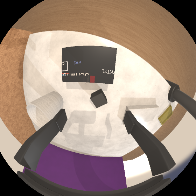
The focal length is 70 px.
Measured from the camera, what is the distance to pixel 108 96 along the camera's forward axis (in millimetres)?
203

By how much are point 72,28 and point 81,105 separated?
103.8 cm

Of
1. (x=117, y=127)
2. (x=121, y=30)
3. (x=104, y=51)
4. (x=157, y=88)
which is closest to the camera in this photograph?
(x=104, y=51)

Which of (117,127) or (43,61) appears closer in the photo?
(43,61)

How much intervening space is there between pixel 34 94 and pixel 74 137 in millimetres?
279

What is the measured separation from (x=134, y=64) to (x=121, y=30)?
2.979 ft

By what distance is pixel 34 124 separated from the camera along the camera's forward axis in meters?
0.30

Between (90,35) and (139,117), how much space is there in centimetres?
29.9

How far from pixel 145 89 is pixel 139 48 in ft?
2.96

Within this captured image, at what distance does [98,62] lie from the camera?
11.8 centimetres

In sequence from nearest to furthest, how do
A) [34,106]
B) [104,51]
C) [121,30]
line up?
[104,51]
[34,106]
[121,30]

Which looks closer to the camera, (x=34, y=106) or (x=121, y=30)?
(x=34, y=106)

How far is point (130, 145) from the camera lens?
37.0 cm

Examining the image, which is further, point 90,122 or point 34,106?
point 90,122

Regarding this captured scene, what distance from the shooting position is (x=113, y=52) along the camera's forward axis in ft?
0.36

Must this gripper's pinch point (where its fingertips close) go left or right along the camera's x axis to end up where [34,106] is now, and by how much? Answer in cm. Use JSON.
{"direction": "left", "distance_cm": 17.7}

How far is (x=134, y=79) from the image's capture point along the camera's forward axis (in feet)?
0.58

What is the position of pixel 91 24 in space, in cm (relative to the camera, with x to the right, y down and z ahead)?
(-8.4, -95.1, 53.0)

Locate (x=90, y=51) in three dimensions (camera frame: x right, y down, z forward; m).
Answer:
(-0.014, -0.086, 0.109)

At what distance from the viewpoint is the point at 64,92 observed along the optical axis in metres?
0.20

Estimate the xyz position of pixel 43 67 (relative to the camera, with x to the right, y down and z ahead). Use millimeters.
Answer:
(-170, -97, 157)

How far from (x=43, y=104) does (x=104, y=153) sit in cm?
55.3

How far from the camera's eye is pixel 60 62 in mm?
156

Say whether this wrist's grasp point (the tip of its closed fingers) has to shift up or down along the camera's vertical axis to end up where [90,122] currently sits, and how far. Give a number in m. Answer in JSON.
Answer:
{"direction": "down", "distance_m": 0.065}

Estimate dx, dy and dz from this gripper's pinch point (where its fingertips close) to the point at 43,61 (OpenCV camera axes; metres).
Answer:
(-0.166, -0.141, 0.046)

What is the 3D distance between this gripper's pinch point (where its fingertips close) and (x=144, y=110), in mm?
192

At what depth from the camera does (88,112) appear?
0.754 feet
